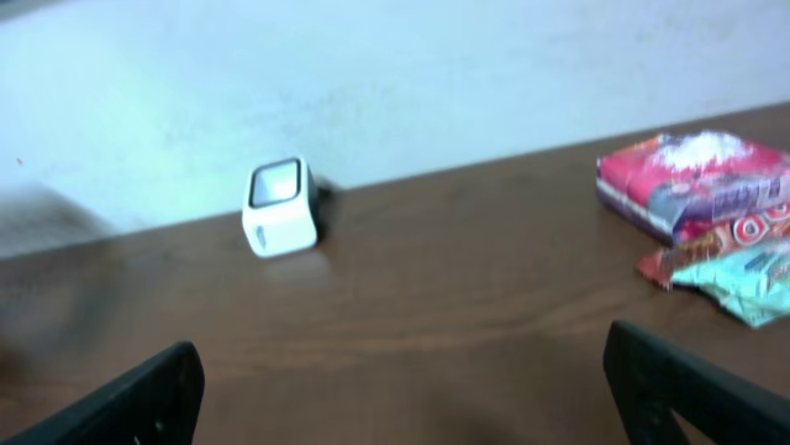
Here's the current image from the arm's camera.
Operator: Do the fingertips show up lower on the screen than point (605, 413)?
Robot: no
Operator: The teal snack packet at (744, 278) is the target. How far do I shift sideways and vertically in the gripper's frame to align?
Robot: right: 24.2 cm, down: 7.8 cm
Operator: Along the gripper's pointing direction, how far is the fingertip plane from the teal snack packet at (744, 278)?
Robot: 16.2 cm
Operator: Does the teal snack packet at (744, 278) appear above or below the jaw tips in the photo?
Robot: above
